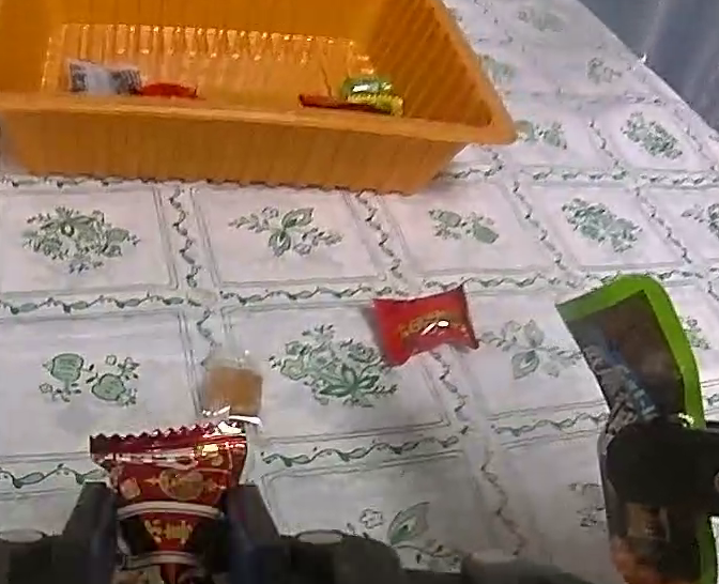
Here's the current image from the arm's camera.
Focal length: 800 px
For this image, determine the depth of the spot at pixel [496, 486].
12.4 in, roughly.
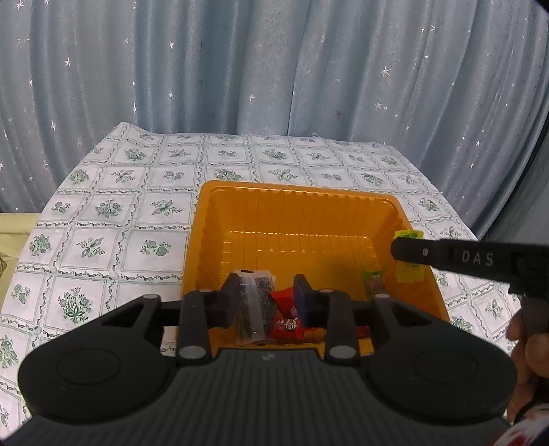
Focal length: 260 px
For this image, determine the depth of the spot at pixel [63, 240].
11.3 in, roughly.
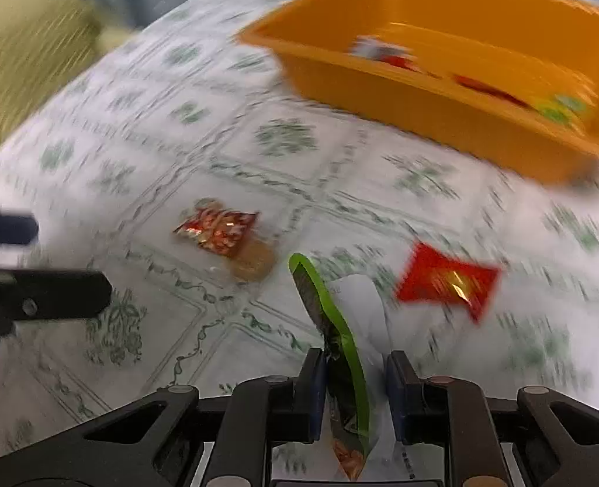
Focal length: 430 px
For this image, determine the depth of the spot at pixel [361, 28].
14.9 in, roughly.
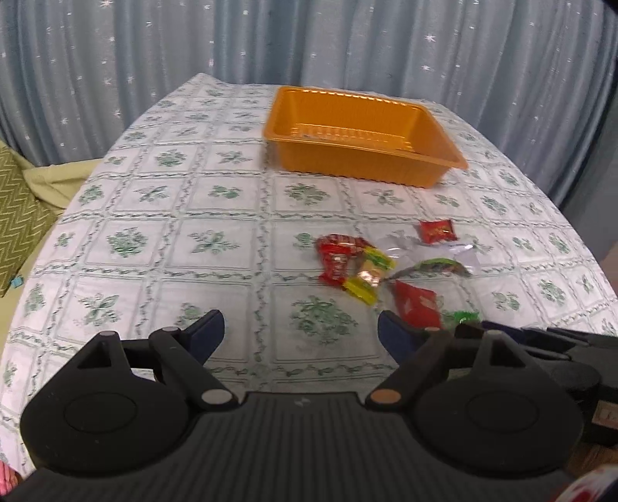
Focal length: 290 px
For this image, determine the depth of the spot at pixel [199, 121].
19.1 in, roughly.
